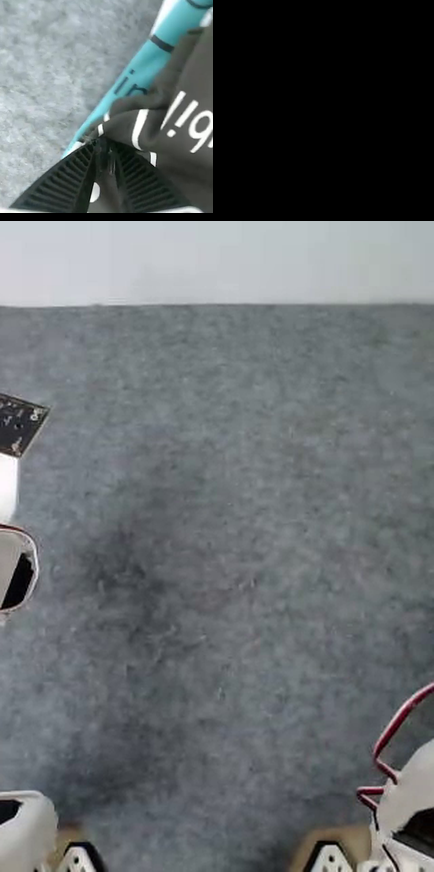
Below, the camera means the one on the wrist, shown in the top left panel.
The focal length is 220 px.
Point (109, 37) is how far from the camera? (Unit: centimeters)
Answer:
Approx. 14.5 cm
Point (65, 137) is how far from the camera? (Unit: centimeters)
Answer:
Approx. 17.4 cm
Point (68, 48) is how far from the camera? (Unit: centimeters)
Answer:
Approx. 14.9 cm
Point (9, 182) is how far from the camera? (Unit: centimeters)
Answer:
Approx. 19.3 cm
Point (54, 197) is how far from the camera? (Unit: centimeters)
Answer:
Approx. 8.7 cm
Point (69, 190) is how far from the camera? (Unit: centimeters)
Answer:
Approx. 9.1 cm
